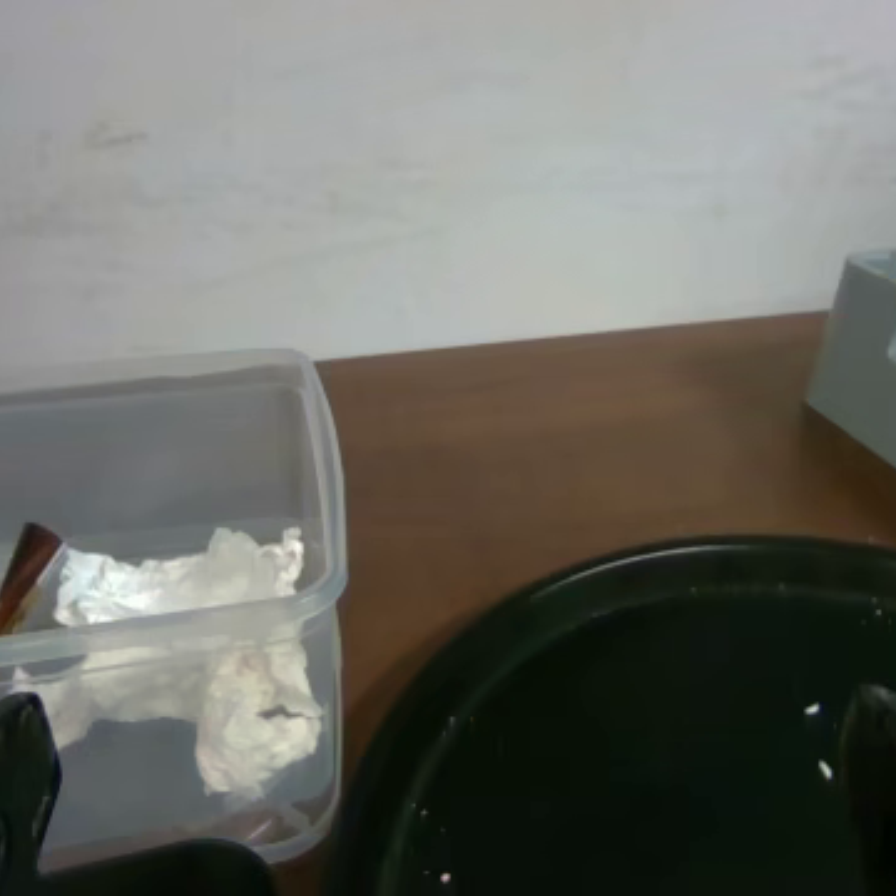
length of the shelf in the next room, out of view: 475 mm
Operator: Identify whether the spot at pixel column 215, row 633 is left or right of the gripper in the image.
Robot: left
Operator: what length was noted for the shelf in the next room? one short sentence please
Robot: the shelf in the next room is noted as 475 mm long.
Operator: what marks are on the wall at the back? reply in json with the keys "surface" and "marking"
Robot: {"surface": "wall", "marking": "faint smudges and streaks"}
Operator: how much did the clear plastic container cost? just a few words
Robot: can't tell from the photo
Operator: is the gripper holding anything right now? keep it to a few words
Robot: nothing that i can see
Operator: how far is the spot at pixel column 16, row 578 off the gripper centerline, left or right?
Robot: left by 18.0 cm
